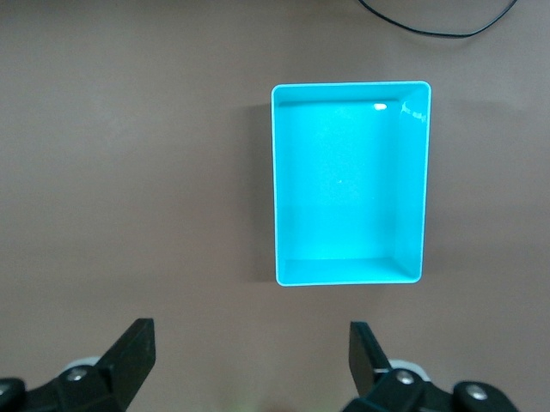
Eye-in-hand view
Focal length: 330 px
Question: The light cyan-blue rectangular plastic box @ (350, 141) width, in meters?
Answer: 0.259 m.

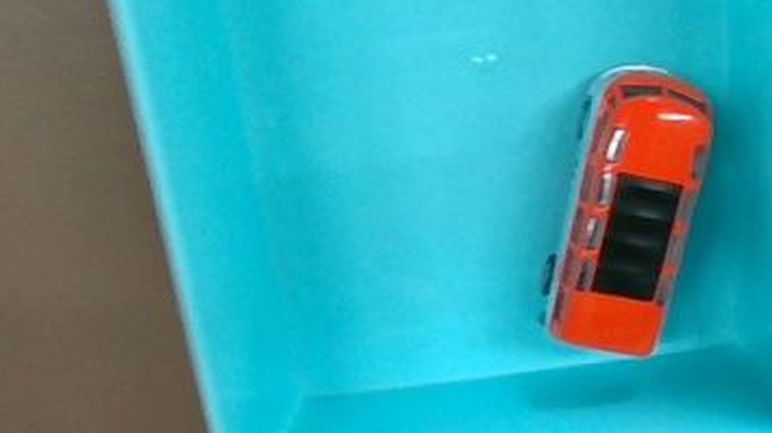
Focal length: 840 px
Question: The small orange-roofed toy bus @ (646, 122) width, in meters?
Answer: 0.049 m.

